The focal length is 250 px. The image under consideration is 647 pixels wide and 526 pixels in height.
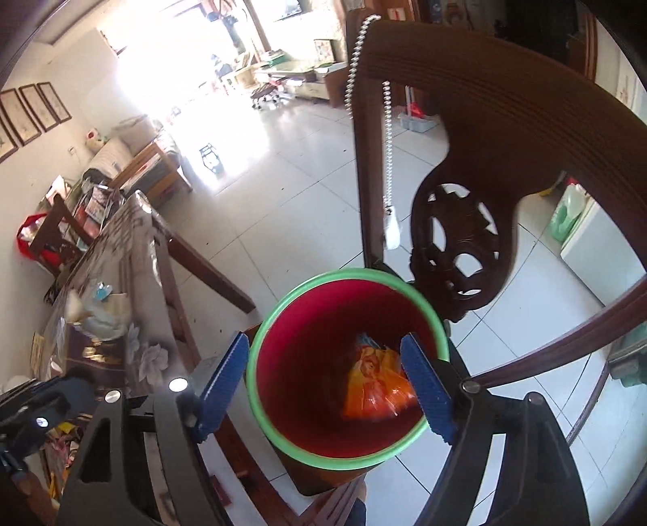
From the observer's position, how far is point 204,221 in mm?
1596

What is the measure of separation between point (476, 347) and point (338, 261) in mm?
717

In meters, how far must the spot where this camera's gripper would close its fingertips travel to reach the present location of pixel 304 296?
0.212

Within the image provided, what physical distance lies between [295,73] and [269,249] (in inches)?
84.87

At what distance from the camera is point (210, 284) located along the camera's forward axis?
2.833 ft

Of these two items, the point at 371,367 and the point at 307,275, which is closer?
the point at 371,367

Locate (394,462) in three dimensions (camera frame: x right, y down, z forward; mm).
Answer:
(251, 676, 673)

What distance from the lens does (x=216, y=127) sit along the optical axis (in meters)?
2.601

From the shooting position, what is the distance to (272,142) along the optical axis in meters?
1.924

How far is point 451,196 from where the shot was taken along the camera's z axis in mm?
252

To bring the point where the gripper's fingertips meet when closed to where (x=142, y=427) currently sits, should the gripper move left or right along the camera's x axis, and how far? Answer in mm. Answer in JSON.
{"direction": "left", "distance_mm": 63}

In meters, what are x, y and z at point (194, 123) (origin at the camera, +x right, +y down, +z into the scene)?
(-2.078, -2.394, 3.063)

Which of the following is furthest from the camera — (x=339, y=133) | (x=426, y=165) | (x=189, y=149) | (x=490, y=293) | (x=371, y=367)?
(x=189, y=149)

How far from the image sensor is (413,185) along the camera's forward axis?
127.4cm

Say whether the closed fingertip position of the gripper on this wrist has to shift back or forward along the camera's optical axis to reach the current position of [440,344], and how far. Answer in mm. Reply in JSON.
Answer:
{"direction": "forward", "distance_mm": 129}

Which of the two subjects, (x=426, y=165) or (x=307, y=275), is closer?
(x=307, y=275)

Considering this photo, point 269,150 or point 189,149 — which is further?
point 189,149

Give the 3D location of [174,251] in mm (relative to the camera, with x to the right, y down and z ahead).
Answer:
(-466, -68, 674)

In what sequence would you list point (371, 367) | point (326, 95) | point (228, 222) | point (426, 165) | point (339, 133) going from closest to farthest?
point (371, 367) → point (426, 165) → point (228, 222) → point (339, 133) → point (326, 95)

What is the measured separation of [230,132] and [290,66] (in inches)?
44.59

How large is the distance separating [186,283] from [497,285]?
4.966ft

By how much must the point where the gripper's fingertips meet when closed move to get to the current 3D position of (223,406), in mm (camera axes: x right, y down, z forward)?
(-40, 14, -50)

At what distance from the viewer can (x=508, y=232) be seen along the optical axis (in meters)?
0.195

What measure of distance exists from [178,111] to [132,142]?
7.014 ft

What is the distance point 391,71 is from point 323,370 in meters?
0.470

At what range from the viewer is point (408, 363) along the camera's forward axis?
10.6cm

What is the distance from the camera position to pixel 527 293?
829mm
